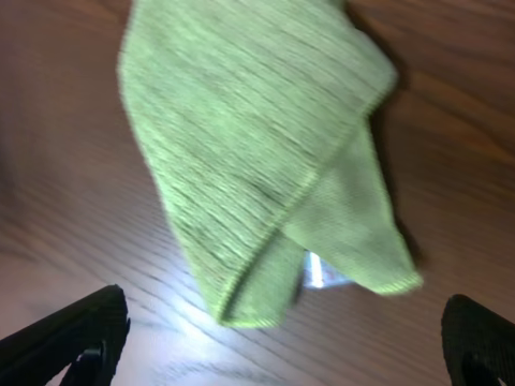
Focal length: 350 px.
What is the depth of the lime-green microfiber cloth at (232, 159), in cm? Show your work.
Physical size ≈ 13.3 cm
Edge pixels: (150, 170), (371, 142)
Apparent size = √((371 − 150)² + (170 − 142)²) = 223 px
Distance from the camera = focal length × physical size / apparent size = 350 × 13.3 / 223 = 20.9 cm
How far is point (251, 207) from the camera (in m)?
0.196
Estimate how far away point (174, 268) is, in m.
0.235
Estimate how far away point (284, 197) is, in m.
0.194
